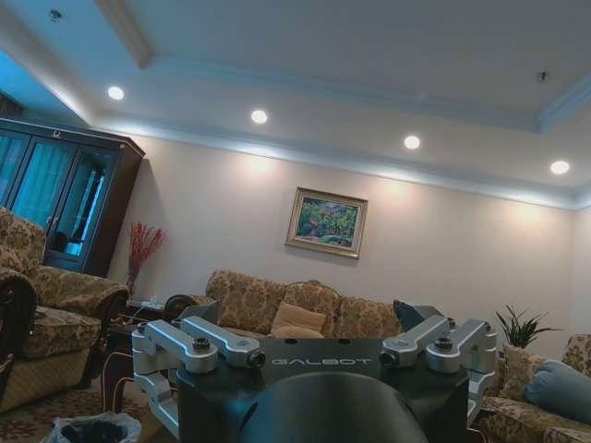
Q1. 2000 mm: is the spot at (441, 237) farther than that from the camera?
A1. yes

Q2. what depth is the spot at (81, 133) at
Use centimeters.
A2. It's roughly 370 cm from the lens.

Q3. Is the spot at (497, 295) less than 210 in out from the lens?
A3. yes

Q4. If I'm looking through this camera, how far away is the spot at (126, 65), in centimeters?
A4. That's 325 cm.

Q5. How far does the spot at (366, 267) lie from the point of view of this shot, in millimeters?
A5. It's about 3784 mm away.

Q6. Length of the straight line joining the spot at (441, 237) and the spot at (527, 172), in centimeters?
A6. About 110 cm, straight-line.

